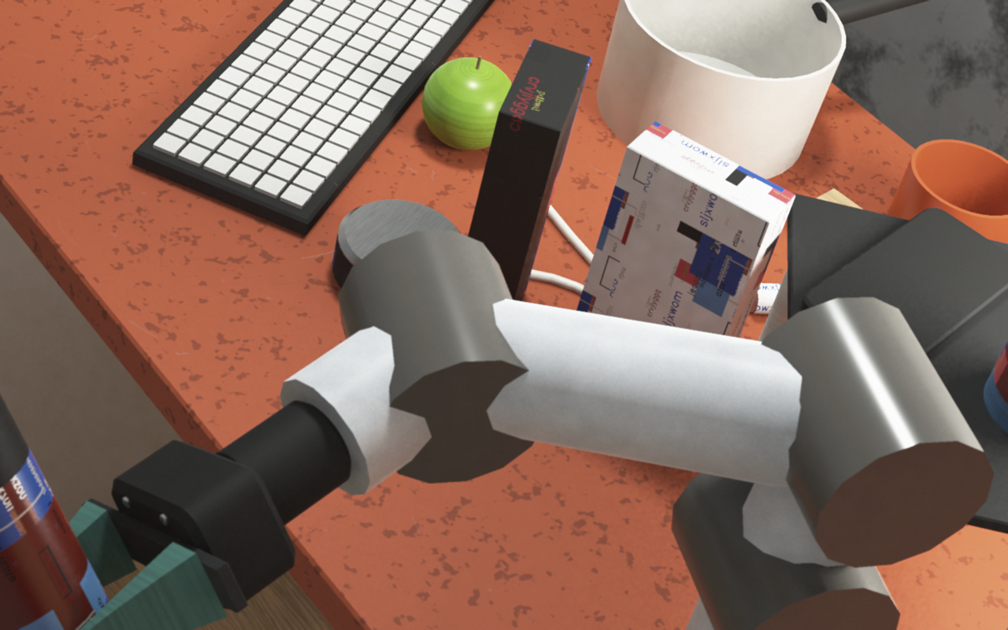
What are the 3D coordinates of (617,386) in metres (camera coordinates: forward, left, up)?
(0.804, -0.049, -0.031)

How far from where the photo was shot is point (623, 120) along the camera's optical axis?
4.552 ft

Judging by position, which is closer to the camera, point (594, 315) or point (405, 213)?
point (594, 315)

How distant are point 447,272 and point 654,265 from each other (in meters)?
0.289

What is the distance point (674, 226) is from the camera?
108.3cm

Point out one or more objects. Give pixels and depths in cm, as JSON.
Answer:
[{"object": "phone", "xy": [924, 276], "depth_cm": 106.2}, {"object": "pot", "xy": [720, 99], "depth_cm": 133.2}]

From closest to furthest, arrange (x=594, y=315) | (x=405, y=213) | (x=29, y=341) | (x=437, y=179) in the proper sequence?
(x=594, y=315) < (x=405, y=213) < (x=437, y=179) < (x=29, y=341)

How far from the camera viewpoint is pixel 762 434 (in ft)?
2.582

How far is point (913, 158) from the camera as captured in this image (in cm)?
130.7

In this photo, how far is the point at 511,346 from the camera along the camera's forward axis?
0.819 meters

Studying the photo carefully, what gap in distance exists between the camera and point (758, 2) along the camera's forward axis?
1.461 metres

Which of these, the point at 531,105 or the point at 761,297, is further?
the point at 761,297

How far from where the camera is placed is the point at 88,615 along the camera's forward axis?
73.5cm

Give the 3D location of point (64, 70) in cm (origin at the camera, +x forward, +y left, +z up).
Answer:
(132.3, 31.0, 17.3)

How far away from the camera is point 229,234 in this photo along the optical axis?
1.229m

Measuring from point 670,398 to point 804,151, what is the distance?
0.677m

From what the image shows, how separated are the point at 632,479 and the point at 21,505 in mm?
501

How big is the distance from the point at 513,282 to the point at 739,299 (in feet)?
0.460
